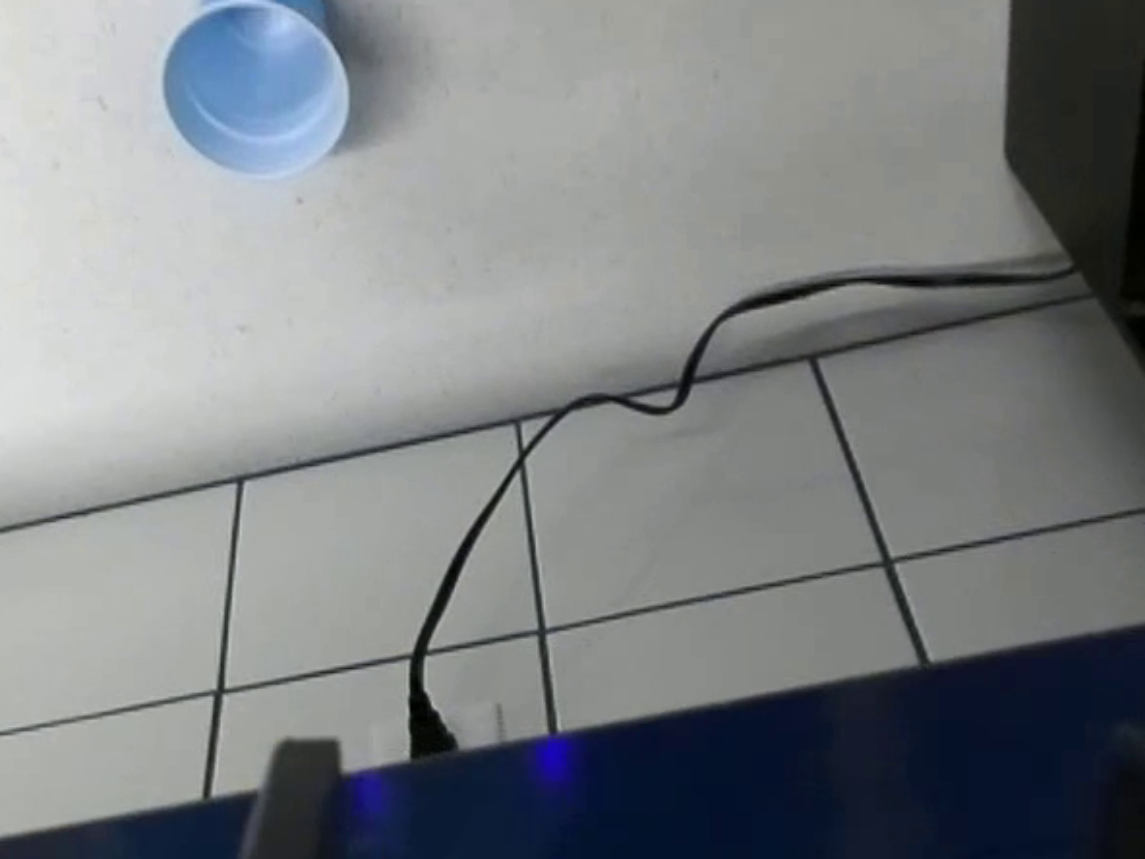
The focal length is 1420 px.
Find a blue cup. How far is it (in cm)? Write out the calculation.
Pixel: (250, 78)
Edge pixels: (165, 61), (341, 61)
Size in the image = 341 - 165 = 176 px
Actual size ≈ 8.8 cm
Distance from the camera = focal length · actual size / size in the image = 1420 · 8.8 / 176 = 71.0 cm
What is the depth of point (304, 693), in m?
0.844
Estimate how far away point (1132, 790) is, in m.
0.153
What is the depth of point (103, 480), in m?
1.001
